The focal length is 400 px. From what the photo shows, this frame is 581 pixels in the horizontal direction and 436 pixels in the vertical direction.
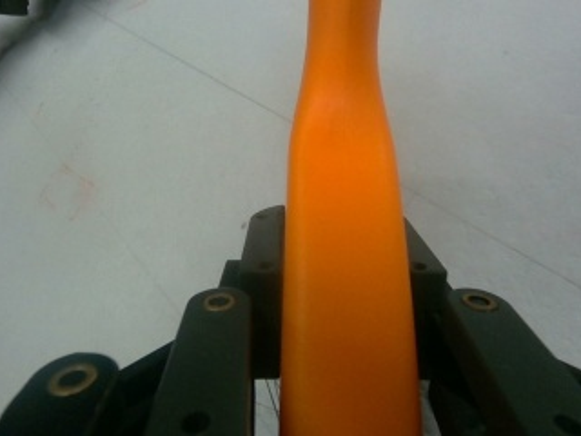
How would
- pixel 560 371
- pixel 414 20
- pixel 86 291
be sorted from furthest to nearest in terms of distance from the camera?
pixel 86 291 > pixel 414 20 > pixel 560 371

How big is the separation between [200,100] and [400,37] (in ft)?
0.332

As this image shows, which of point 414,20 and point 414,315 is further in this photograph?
point 414,20

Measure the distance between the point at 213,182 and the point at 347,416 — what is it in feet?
0.431

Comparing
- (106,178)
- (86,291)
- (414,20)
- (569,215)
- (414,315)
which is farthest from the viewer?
(106,178)

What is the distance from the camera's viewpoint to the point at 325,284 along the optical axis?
0.241 ft

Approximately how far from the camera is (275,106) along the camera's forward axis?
0.178 metres

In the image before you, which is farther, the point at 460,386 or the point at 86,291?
the point at 86,291

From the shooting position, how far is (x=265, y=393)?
12.5 centimetres

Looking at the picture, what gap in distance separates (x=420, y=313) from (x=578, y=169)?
0.077 metres

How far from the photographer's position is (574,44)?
130mm

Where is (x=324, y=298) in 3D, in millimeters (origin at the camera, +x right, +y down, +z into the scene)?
(6, 15, 72)

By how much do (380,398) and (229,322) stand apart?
0.094 feet

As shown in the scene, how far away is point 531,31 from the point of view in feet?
0.452

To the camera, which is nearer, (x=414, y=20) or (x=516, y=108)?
(x=516, y=108)

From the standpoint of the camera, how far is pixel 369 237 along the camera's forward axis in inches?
3.03

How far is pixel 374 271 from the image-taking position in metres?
0.074

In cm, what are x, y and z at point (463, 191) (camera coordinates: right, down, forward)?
(5.6, -0.9, 12.8)

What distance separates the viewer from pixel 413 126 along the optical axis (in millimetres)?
145

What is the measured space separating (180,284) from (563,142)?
0.483ft

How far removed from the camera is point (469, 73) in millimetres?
142

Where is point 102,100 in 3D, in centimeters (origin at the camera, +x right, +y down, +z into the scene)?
(-11.8, -7.3, 24.5)

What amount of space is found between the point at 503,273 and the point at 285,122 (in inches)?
4.08
